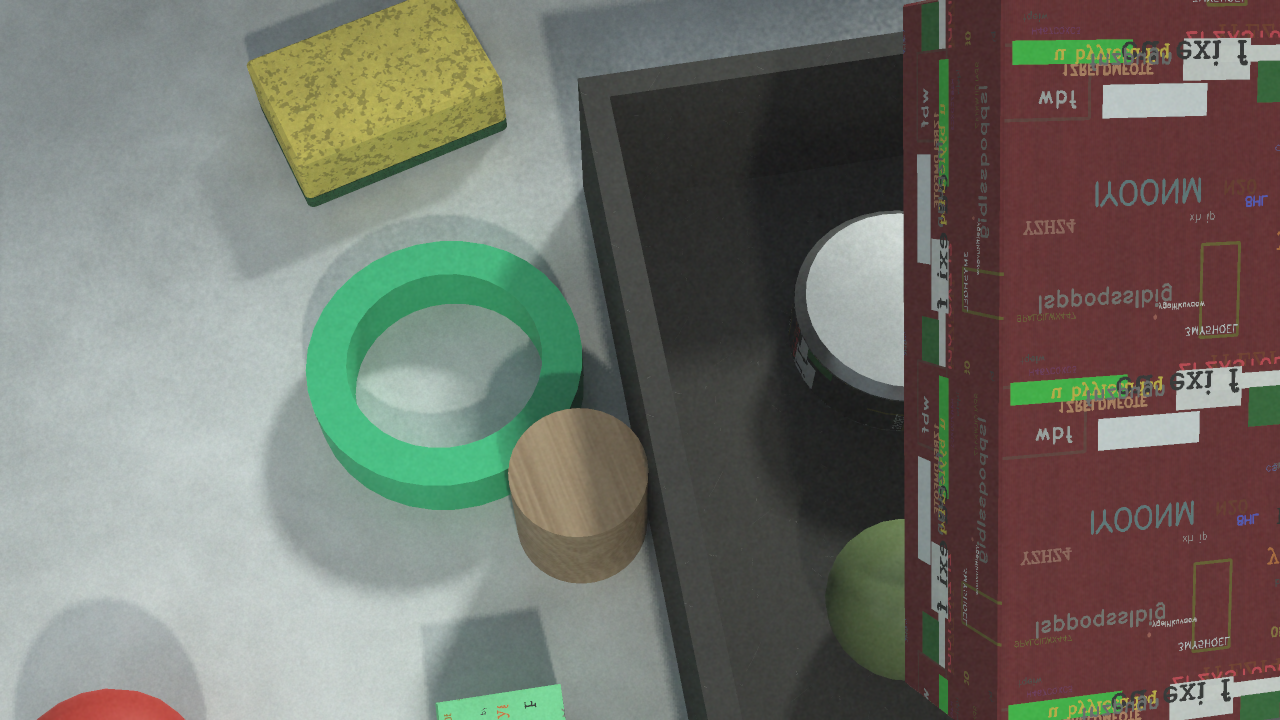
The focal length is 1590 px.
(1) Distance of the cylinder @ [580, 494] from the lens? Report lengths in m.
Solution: Roughly 0.565 meters.
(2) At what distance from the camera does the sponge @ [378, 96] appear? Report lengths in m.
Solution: Roughly 0.663 meters.
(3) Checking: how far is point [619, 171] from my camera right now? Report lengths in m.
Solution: Roughly 0.597 meters.
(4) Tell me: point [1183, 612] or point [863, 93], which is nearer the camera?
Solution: Point [1183, 612].
